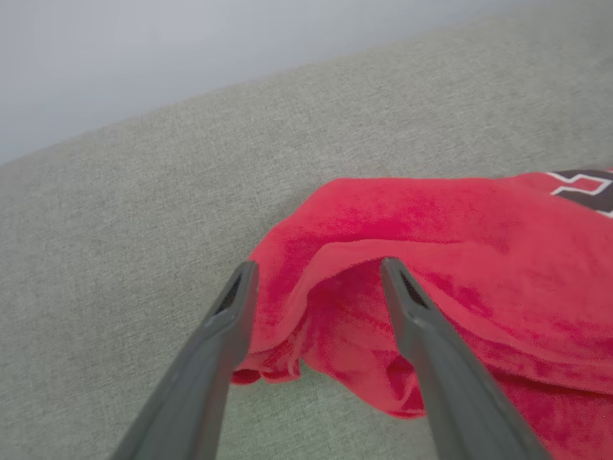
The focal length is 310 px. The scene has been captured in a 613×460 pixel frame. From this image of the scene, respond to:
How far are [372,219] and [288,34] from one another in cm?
27.9

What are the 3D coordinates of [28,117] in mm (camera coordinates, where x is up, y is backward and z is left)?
(121, -335, 300)

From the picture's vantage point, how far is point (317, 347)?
14.5 cm

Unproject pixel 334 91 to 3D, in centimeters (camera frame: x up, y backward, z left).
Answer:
(11.1, -24.7, -2.2)

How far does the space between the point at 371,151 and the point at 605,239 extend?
0.141 meters

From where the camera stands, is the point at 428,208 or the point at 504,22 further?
the point at 504,22

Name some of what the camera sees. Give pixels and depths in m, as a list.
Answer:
- garment (490, 255): 0.144 m

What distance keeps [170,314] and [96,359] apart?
4.6 cm

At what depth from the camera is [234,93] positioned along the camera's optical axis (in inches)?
9.97

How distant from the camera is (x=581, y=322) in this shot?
0.130 m

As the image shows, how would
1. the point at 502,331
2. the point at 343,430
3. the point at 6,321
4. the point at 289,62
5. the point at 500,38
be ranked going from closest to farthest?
the point at 502,331 < the point at 343,430 < the point at 6,321 < the point at 500,38 < the point at 289,62

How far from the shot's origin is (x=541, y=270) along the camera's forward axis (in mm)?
140

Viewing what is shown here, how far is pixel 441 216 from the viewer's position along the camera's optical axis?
15.5 cm

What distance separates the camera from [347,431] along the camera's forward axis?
0.160m

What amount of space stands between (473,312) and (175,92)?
367 mm

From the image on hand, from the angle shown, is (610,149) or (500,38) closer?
(610,149)

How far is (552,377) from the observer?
129mm

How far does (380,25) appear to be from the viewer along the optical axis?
359 mm
